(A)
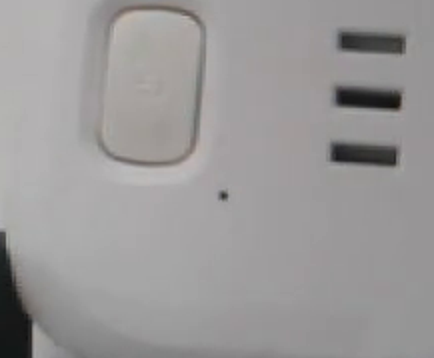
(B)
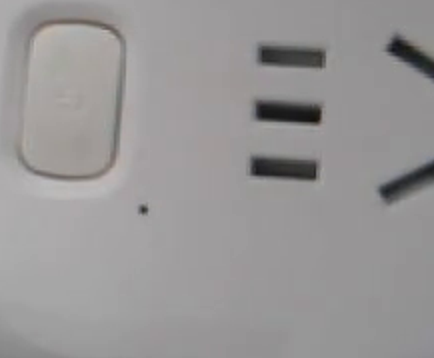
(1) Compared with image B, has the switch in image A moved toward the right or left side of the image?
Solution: right
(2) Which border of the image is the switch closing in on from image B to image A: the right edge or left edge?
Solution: right edge
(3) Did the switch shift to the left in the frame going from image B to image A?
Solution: no
